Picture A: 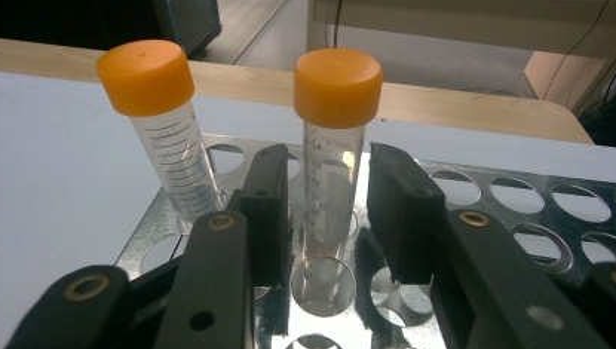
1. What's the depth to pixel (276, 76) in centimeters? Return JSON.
{"answer_cm": 36.4}
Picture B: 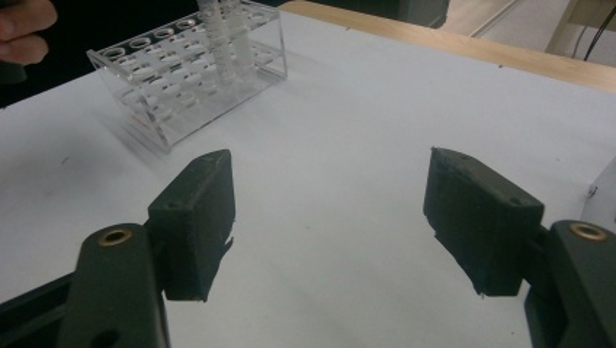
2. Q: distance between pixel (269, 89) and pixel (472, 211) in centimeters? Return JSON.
{"answer_cm": 29.0}
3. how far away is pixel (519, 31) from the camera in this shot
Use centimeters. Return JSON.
{"answer_cm": 190.8}
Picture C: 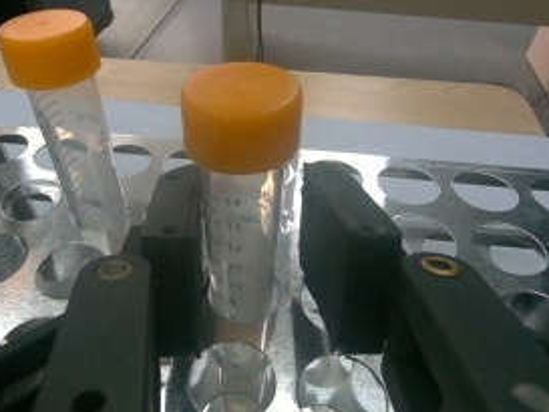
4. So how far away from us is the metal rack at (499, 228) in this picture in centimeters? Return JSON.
{"answer_cm": 13.3}
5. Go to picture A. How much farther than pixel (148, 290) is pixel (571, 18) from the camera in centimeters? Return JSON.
{"answer_cm": 104.9}
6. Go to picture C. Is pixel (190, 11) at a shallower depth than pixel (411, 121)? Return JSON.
{"answer": false}
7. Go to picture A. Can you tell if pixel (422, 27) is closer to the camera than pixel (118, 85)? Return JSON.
{"answer": false}
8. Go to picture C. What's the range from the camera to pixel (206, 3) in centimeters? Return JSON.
{"answer_cm": 227.4}
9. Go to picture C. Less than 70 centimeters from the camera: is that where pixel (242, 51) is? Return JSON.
{"answer": false}
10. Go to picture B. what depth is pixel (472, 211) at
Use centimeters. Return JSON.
{"answer_cm": 8.1}
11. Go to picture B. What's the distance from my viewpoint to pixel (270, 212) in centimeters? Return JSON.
{"answer_cm": 22.6}
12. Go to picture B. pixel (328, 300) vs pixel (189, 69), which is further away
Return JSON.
{"answer": "pixel (189, 69)"}
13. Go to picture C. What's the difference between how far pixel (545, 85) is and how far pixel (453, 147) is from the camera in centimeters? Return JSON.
{"answer_cm": 143.1}
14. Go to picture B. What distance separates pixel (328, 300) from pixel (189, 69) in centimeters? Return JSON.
{"answer_cm": 21.6}
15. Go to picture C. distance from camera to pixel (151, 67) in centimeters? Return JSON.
{"answer_cm": 38.0}
